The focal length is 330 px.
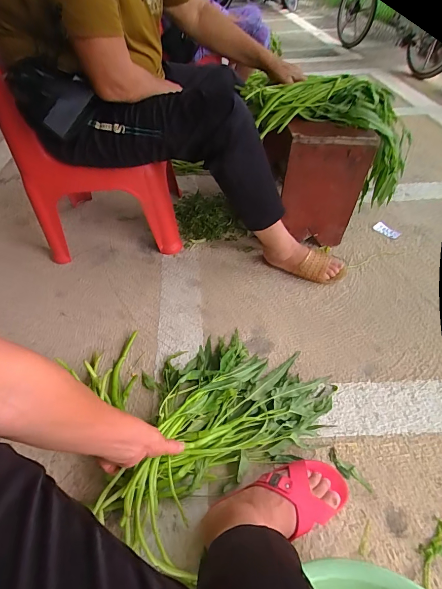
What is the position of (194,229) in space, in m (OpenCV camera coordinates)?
(-0.086, -0.215, 1.085)

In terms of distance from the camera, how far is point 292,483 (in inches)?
20.66

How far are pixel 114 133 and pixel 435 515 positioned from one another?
91.9 cm

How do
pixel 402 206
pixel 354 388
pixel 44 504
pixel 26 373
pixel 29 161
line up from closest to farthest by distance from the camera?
pixel 44 504 < pixel 26 373 < pixel 354 388 < pixel 29 161 < pixel 402 206

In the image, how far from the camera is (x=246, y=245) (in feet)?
3.287

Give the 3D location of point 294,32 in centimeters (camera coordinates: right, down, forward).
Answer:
(38.5, -136.9, 171.2)

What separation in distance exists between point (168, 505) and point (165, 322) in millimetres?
407

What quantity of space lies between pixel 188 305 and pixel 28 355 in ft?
1.899

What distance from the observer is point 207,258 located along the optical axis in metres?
0.992

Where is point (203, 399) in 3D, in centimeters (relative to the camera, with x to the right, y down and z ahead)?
(-3.4, 20.5, 64.3)

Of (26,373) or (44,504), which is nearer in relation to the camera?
(44,504)

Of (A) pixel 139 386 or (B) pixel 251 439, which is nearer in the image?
(B) pixel 251 439

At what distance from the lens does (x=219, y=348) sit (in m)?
0.773

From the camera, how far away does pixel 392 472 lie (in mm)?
564

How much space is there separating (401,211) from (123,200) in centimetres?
93.2

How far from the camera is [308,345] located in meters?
0.757

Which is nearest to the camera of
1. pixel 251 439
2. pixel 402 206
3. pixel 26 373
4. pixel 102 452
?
pixel 26 373

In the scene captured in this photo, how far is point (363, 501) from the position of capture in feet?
1.772

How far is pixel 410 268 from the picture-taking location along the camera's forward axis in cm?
87.3

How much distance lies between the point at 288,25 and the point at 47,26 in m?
1.605

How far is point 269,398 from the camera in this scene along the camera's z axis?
0.654 meters

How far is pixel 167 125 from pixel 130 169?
15.4cm

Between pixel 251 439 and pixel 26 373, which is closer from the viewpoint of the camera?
pixel 26 373
